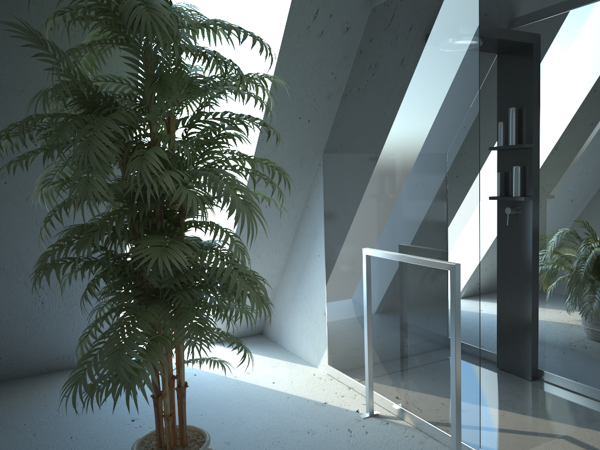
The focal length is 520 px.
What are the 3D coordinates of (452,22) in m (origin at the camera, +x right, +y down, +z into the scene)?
(0.62, -0.83, 2.14)

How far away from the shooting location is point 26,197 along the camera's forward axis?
8.29 ft

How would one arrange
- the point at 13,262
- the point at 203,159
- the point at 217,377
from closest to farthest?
the point at 203,159, the point at 13,262, the point at 217,377

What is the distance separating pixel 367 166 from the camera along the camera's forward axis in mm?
2726

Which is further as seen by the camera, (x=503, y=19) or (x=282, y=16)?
(x=503, y=19)

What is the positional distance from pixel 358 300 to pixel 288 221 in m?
0.79

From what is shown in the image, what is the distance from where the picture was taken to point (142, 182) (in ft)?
4.69

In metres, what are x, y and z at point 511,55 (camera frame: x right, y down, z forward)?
(1.22, -0.98, 3.01)

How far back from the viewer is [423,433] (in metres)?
2.45

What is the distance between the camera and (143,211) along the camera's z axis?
1815 millimetres

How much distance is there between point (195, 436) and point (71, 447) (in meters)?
0.83

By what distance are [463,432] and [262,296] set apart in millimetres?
1196

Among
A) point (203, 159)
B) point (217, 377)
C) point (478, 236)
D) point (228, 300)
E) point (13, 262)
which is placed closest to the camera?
point (228, 300)

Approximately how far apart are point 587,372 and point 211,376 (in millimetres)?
2156

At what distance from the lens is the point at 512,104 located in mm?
3021

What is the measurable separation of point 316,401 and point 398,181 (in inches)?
50.5

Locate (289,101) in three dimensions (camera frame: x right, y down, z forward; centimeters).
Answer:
(-5, -66, 278)

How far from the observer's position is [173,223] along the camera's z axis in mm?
1755

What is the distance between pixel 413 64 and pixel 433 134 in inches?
13.7

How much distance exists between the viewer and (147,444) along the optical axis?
76.1 inches

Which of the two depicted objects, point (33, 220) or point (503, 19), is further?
point (503, 19)

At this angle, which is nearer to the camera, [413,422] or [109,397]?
[413,422]

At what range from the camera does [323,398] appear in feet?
9.44
